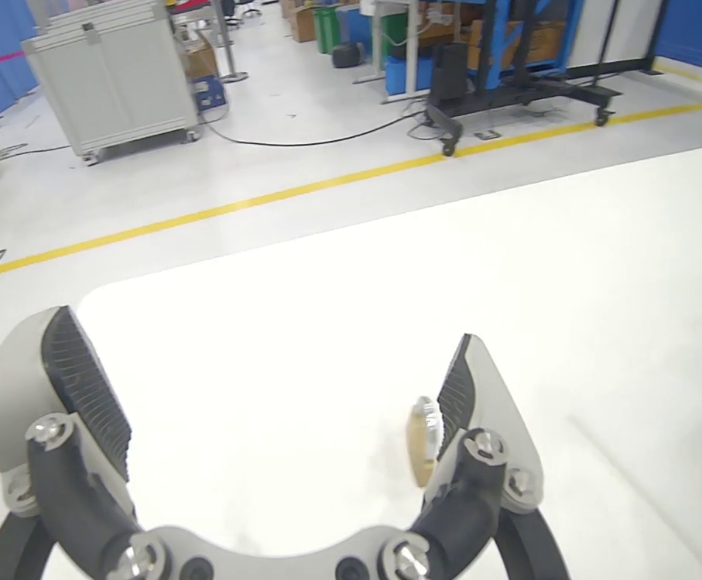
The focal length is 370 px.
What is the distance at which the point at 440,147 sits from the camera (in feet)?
7.428

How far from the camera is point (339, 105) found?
2.977 meters

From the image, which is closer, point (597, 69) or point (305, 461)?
point (305, 461)

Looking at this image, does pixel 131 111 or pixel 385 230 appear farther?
pixel 131 111

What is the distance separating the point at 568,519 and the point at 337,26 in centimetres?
489.5

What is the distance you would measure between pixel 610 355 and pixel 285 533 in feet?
0.961

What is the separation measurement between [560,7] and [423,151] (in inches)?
57.04

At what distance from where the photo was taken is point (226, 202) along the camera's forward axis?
6.428 ft

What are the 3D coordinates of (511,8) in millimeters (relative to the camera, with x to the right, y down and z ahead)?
(1025, -1803, 2600)

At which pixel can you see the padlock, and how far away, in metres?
[422,441], 0.243 metres

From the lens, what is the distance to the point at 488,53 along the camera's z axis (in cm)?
228.2

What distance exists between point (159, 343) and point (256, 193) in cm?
179.7

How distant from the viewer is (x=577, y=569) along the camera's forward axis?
0.714 feet

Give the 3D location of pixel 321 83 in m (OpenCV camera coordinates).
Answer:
(-0.268, -1.865, 3.454)

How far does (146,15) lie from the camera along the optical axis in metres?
2.195

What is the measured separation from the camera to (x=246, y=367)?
0.324m

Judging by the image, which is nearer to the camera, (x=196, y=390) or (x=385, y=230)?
(x=196, y=390)

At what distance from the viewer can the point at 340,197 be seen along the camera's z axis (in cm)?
193.0
